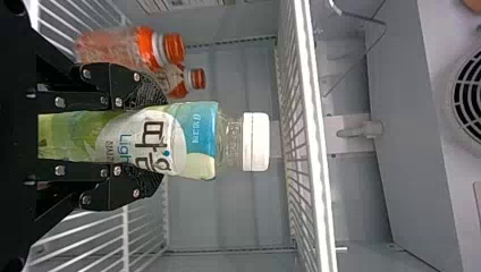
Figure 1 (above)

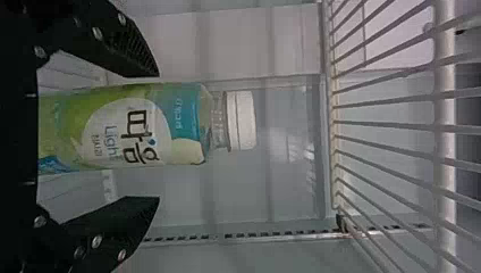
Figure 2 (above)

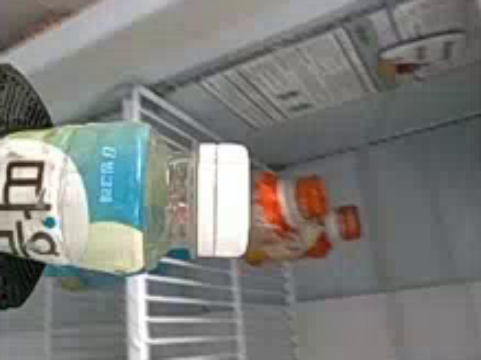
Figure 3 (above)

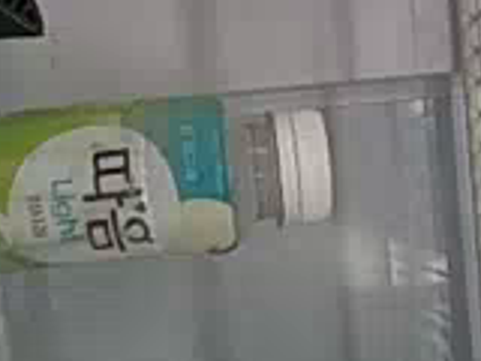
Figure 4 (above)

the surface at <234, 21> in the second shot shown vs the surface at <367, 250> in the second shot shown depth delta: 0.066 metres.
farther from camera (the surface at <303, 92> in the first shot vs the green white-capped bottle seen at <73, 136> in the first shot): The surface at <303, 92> in the first shot.
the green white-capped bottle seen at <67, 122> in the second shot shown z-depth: 0.146 metres.
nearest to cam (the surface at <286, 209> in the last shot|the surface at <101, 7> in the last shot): The surface at <286, 209> in the last shot.
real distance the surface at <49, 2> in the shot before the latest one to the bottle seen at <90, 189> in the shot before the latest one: 1.402 metres.
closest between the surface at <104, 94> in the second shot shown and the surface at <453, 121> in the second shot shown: The surface at <453, 121> in the second shot shown.
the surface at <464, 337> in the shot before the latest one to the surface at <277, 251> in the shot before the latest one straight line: 0.241 metres.
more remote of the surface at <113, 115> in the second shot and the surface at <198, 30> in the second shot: The surface at <198, 30> in the second shot.
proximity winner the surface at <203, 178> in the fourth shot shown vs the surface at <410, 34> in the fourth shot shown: The surface at <203, 178> in the fourth shot shown.
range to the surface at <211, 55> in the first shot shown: 0.596 metres.
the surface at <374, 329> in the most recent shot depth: 0.387 metres.
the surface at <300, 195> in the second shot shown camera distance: 0.333 metres.
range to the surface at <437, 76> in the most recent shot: 0.374 metres.
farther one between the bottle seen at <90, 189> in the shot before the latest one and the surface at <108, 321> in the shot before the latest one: The surface at <108, 321> in the shot before the latest one.
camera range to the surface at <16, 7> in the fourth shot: 0.190 metres.
